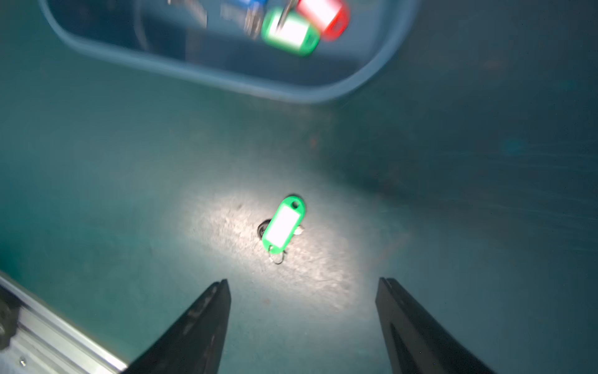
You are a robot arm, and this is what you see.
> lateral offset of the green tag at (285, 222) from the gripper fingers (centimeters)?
1.7 cm left
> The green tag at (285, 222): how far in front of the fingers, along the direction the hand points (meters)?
0.085 m
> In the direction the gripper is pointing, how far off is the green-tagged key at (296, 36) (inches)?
5.5 in
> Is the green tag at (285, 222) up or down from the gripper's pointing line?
down
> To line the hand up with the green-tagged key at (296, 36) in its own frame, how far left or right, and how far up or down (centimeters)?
0.8 cm left, 10.9 cm up
